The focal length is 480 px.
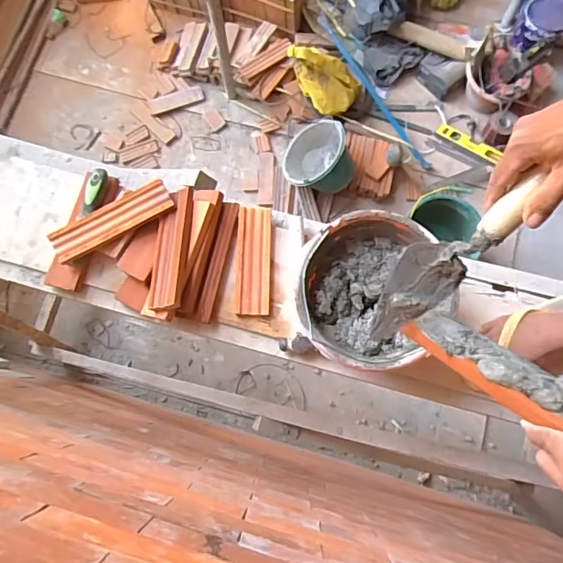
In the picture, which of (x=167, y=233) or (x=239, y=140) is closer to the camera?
(x=167, y=233)

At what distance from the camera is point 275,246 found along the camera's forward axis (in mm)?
912

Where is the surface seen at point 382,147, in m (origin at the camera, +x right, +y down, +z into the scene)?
(0.407, -0.540, 1.916)

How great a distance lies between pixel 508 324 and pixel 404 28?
168.6 cm

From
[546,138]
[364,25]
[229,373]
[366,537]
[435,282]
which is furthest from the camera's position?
[364,25]

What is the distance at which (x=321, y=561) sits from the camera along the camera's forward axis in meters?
0.66

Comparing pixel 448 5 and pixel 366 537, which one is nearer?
pixel 366 537

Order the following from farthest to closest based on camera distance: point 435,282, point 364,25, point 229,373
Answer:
point 364,25, point 229,373, point 435,282

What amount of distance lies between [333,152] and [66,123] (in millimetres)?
1150

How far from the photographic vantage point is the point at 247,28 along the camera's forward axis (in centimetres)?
204.8

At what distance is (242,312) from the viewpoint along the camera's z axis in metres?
0.86

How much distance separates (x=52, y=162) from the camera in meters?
0.95

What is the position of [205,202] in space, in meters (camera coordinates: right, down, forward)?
(-0.139, -0.145, 0.871)

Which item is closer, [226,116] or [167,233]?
[167,233]

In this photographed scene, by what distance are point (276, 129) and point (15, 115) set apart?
1099mm

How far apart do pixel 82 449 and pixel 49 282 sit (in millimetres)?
310

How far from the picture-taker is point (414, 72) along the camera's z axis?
205.7 centimetres

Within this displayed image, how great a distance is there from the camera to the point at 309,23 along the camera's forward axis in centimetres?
209.0

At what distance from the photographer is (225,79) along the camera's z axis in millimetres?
1996

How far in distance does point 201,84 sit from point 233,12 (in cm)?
32.9

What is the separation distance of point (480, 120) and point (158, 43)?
1.44m

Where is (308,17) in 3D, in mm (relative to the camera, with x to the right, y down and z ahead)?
(118, -1162, 2098)

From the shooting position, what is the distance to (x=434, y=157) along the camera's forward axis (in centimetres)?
199.4
